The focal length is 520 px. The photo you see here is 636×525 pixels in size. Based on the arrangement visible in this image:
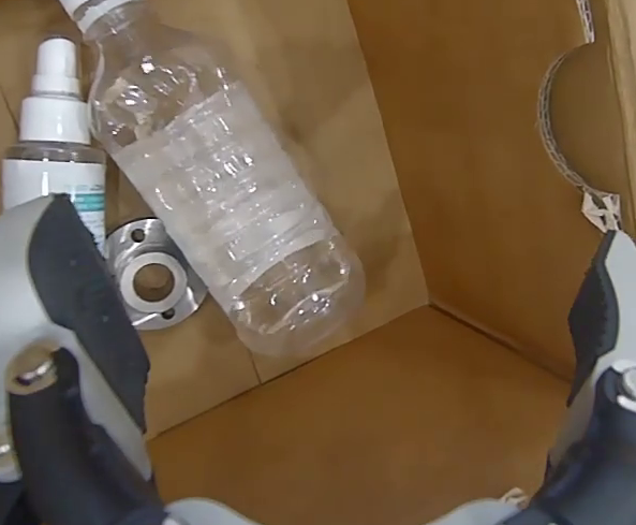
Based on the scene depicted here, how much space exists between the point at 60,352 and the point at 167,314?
15.4cm

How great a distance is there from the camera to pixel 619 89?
5.65 inches

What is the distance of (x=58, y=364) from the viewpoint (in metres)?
0.08

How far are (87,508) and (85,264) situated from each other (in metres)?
0.05

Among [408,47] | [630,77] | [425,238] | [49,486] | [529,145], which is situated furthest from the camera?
[425,238]

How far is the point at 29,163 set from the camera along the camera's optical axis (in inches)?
7.20

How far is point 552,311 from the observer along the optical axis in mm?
203

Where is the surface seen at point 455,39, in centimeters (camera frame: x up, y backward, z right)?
(8.7, -19.0, 5.4)

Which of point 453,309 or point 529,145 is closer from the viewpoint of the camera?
point 529,145

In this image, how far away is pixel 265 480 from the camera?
0.22 meters

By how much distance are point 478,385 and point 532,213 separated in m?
0.08

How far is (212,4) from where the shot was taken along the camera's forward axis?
0.22m

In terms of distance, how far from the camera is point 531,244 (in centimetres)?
19.9

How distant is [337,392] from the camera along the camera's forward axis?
0.25 m

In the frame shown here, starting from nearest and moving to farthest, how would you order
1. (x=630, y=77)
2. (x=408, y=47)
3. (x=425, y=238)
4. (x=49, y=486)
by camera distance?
(x=49, y=486) < (x=630, y=77) < (x=408, y=47) < (x=425, y=238)

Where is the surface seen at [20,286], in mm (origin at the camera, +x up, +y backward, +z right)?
(-4, -84, -48)

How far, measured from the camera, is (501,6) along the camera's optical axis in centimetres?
16.4

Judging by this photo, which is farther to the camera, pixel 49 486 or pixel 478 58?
pixel 478 58

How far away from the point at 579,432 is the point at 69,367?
79mm

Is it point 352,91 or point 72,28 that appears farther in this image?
point 352,91

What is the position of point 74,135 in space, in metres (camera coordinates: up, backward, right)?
(0.047, -0.190, -0.090)

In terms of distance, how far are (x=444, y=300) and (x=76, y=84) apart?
0.20 meters
